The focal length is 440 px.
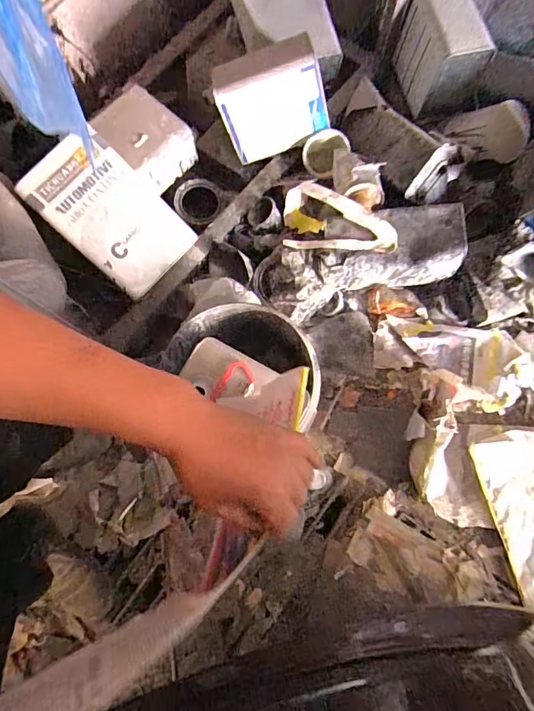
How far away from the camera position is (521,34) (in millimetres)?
925

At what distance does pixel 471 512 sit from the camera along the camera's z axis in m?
0.877

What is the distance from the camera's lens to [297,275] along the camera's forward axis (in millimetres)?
827

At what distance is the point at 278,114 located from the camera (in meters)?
0.837

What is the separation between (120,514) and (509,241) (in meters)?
0.936

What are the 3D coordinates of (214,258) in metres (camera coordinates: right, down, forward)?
(-0.105, -0.194, 0.876)

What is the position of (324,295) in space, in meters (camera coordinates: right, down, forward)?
(0.114, -0.118, 0.861)

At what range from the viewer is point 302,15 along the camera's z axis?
0.905 metres

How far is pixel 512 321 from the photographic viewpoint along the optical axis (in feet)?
3.073

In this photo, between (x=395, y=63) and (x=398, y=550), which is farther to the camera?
(x=395, y=63)

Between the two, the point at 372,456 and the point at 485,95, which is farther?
the point at 485,95

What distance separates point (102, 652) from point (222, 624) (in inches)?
18.47

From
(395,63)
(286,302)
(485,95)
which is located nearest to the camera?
(286,302)

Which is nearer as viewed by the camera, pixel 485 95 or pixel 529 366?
pixel 529 366

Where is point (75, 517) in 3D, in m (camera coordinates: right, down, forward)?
(-0.393, 0.332, 0.898)

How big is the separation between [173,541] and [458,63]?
43.02 inches

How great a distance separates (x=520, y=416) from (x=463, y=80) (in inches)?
27.46

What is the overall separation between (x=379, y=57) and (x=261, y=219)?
17.94 inches

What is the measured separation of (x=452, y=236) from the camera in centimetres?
81.6

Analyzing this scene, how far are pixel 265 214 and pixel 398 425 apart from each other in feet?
1.712

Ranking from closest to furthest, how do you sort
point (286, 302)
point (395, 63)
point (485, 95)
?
point (286, 302) < point (395, 63) < point (485, 95)

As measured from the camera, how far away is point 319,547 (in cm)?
88.1

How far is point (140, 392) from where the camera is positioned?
1.103 ft
